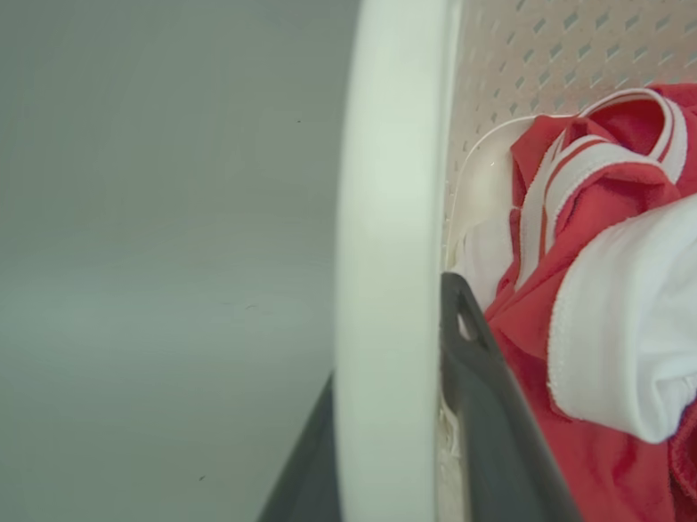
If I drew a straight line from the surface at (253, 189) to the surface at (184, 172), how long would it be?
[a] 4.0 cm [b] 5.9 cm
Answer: [a]
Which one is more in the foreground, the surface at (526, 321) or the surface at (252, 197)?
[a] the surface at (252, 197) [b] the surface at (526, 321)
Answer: [b]
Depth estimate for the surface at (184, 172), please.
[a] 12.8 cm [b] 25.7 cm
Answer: [b]
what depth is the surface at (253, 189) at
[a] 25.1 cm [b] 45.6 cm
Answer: [a]
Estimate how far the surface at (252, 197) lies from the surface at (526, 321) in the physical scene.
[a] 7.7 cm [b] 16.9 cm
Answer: [b]
